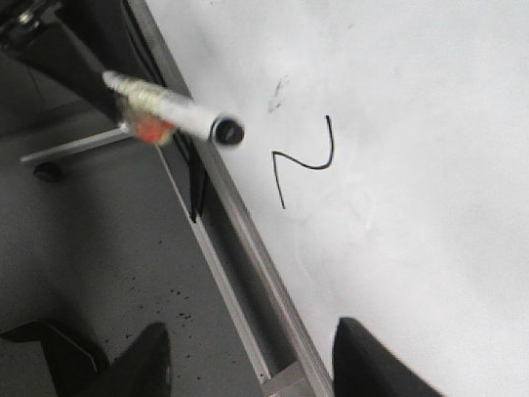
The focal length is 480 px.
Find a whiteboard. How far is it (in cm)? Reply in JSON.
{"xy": [425, 237], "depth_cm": 29.2}
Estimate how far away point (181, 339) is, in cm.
118.1
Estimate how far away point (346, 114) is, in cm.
32.5
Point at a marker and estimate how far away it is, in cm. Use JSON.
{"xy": [178, 110], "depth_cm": 21.8}
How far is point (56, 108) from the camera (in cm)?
130.8
